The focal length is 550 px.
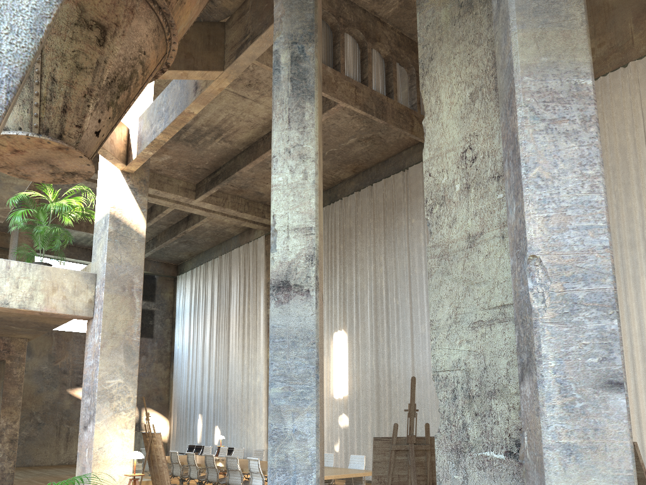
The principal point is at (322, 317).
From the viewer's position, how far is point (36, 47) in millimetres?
1416

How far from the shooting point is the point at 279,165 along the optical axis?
12.5ft

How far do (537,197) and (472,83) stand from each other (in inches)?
63.7

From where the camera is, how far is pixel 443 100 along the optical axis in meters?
3.69

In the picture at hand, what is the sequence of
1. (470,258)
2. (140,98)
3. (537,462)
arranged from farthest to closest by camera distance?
(140,98) → (470,258) → (537,462)

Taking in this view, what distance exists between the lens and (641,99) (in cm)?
1081

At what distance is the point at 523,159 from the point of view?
2290 mm

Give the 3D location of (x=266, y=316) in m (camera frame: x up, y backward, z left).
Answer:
(0.05, -20.52, 2.09)

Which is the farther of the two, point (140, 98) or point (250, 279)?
point (250, 279)

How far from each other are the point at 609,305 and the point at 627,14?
1226cm

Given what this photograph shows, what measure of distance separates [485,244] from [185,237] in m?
21.4

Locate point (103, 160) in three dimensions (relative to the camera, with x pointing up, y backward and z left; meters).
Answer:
(2.64, -9.29, 3.68)

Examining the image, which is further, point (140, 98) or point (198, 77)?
point (140, 98)

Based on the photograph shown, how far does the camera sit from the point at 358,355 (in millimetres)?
16289

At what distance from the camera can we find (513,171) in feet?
7.95

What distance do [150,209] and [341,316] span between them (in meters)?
8.39

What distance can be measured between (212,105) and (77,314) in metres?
7.34

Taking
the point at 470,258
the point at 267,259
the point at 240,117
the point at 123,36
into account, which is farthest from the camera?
the point at 267,259

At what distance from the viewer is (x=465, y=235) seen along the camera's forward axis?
342cm

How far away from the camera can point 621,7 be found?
1151 cm

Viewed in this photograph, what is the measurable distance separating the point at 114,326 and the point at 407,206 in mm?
9402

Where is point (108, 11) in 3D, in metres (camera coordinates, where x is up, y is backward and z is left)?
(2.21, -4.00, 1.54)

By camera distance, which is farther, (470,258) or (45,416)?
(45,416)
